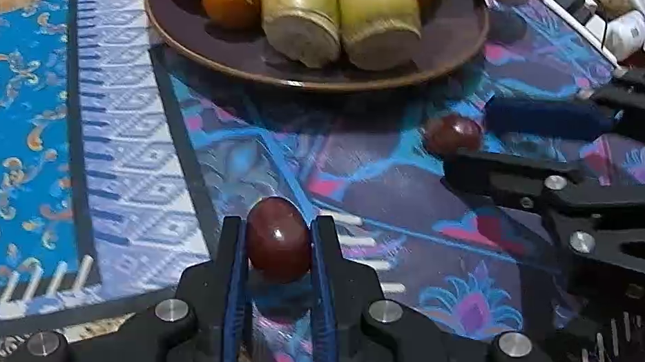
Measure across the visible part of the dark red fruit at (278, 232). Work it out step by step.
Physical size ~ 2.5 cm
Edge pixels: (278, 196), (278, 281)
Size in pixels = 281 - 196 = 85 px
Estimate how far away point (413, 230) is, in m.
0.14
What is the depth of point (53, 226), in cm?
14.2
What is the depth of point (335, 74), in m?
0.19
